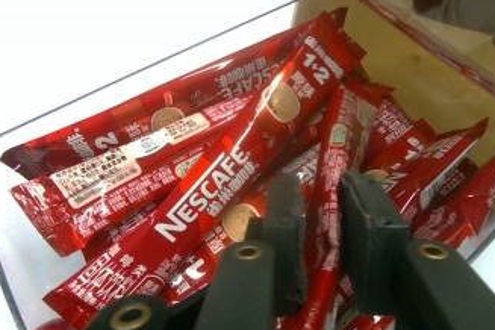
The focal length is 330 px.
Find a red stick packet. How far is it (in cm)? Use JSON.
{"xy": [133, 268], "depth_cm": 10.0}
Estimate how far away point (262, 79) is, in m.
0.143
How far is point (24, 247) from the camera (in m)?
0.142
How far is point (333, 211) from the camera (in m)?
0.094
